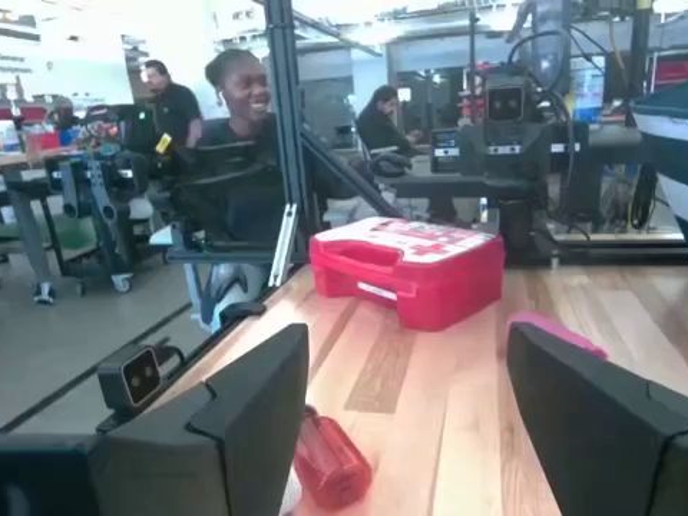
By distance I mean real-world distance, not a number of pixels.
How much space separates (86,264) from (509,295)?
3.22 meters

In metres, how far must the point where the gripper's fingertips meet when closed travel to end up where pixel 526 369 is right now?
0.03

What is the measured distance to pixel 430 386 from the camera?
43.8cm

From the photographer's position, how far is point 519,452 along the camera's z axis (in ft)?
1.13

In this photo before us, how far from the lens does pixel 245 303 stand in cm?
66.7

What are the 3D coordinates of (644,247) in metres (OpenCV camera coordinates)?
(0.478, -0.017, 0.716)

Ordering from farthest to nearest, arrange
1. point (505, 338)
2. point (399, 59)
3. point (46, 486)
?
1. point (399, 59)
2. point (505, 338)
3. point (46, 486)

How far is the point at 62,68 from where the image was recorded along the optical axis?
4.34 m

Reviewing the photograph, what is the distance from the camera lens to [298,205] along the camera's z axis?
810mm

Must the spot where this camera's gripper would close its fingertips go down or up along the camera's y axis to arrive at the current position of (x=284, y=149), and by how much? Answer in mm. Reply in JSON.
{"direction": "up", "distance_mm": 201}

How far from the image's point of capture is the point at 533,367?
0.09 m

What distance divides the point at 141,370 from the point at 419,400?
0.26 m

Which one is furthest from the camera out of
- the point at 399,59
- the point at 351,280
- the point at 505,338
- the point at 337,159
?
the point at 399,59

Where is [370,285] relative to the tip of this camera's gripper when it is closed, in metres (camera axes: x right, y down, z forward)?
(0.020, 0.017, 0.501)

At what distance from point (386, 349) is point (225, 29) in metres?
4.34

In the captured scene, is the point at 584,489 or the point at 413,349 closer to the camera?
the point at 584,489

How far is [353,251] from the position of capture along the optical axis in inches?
25.15

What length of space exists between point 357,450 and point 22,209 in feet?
11.28

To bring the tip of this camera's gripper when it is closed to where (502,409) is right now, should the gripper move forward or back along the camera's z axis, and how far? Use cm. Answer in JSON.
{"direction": "forward", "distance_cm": 28.6}

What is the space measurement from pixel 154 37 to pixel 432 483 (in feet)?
15.77

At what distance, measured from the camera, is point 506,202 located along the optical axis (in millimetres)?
720

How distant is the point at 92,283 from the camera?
10.850 ft

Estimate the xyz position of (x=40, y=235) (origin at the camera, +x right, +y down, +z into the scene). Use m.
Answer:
(-1.988, -0.146, 3.132)

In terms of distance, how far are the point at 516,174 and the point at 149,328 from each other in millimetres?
2280

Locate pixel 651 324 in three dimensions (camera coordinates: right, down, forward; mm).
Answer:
(346, 75, 505)

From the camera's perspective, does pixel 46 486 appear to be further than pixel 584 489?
No

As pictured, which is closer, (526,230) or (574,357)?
(574,357)
